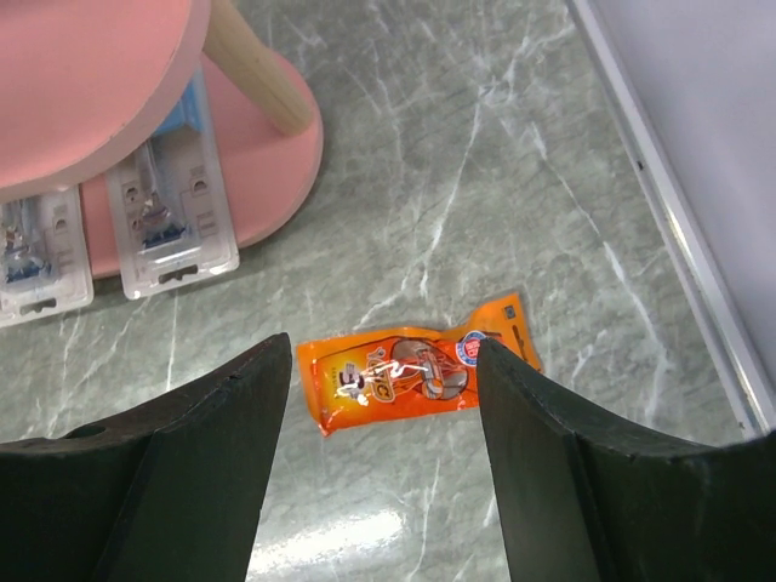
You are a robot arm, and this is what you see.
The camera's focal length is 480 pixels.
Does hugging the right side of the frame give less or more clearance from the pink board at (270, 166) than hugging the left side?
more
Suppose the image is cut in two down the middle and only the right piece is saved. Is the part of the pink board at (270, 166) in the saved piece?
no
